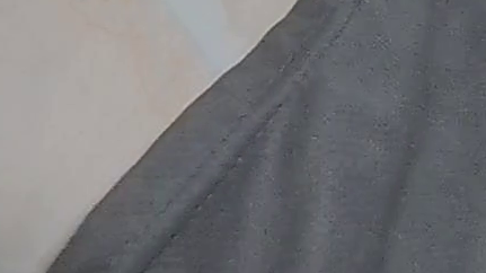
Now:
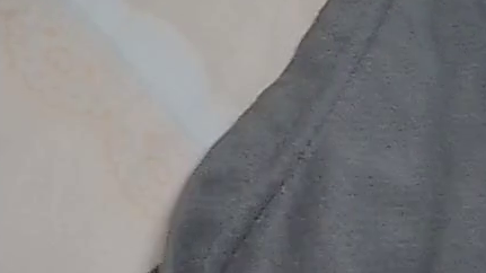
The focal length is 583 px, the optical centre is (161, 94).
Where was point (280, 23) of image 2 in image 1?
out of view
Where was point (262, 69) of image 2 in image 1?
[272, 6]
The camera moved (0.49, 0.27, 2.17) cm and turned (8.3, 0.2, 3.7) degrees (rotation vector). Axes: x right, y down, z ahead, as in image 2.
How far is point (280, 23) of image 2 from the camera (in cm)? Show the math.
In image 1: out of view, so can't triangulate
Estimated depth: about 14.5 cm
